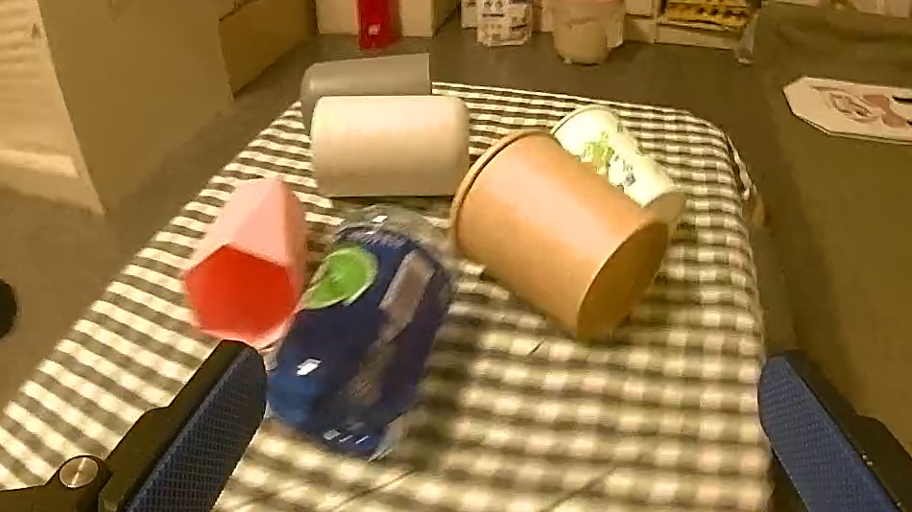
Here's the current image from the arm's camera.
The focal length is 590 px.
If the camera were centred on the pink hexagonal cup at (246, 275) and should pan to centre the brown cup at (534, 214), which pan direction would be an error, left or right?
left
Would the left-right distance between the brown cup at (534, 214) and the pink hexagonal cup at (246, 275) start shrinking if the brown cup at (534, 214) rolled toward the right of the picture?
no
